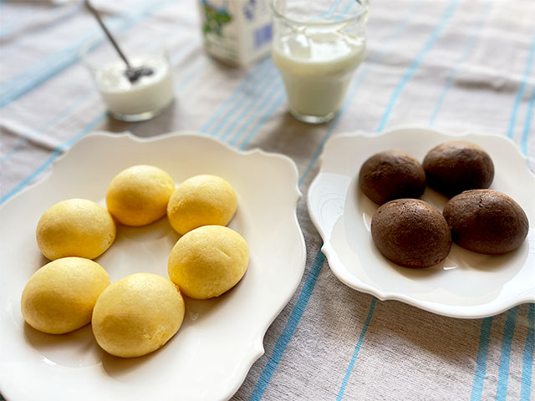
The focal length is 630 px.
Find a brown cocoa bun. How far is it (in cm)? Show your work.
Location: (486, 221)
Edges: (444, 210), (527, 233)
Span in pixels = sqrt((527 - 444)^2 + (233 - 210)^2) = 86 px
Physical span ≈ 5.9 cm
Distance = focal length * physical span / span in pixels = 630 * 5.9 / 86 = 43.2 cm
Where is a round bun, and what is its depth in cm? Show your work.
Location: (137, 315)
Edges: (96, 339), (178, 291)
Span in pixels = sqrt((178 - 96)^2 + (339 - 291)^2) = 95 px
Physical span ≈ 6.0 cm
Distance = focal length * physical span / span in pixels = 630 * 6.0 / 95 = 39.8 cm
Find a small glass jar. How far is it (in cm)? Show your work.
Location: (126, 90)
Edges: (87, 46), (167, 105)
Span in pixels = sqrt((167 - 87)^2 + (105 - 46)^2) = 99 px
Physical span ≈ 9.6 cm
Distance = focal length * physical span / span in pixels = 630 * 9.6 / 99 = 61.1 cm
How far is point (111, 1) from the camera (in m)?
0.798
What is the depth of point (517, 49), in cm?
66.1
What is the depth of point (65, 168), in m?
0.512
